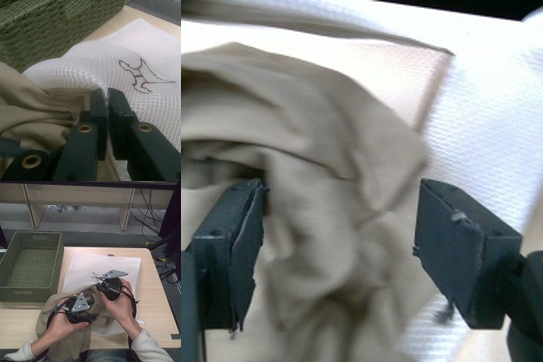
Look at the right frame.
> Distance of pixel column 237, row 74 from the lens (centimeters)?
10.2 cm.
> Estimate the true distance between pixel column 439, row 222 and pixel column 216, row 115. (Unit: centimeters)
7.8 cm.
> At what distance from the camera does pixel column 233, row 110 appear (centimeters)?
10.6 cm.
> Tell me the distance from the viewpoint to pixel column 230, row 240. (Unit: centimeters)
6.5 cm.
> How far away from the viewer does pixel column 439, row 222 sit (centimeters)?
9.0 cm.
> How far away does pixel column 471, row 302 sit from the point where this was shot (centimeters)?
7.6 cm.
